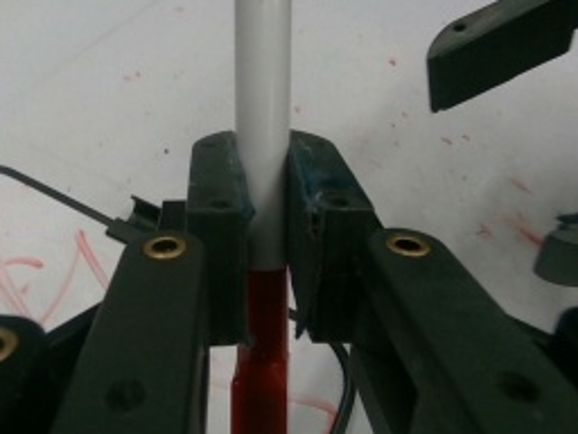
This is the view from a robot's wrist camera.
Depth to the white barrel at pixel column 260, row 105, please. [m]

0.081 m.

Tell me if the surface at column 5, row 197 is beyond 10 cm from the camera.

Yes.

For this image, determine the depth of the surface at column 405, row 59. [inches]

11.3 in.

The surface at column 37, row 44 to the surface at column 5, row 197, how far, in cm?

11.2 cm.

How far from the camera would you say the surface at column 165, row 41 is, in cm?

25.8 cm.

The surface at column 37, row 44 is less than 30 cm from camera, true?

Yes.

